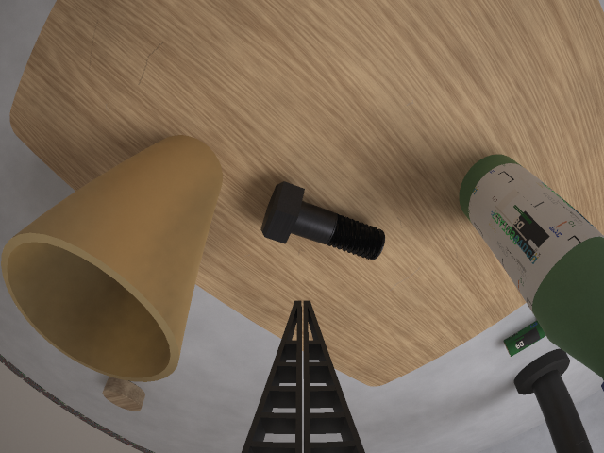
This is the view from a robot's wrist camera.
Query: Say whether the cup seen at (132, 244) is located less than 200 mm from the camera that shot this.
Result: Yep
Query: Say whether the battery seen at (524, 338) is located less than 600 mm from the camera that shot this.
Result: Yep
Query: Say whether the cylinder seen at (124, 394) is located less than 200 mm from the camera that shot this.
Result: Nope
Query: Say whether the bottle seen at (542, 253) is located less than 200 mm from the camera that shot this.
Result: Yep
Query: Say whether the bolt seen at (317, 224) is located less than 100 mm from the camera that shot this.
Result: Nope
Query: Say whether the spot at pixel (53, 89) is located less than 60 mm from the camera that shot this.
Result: Nope
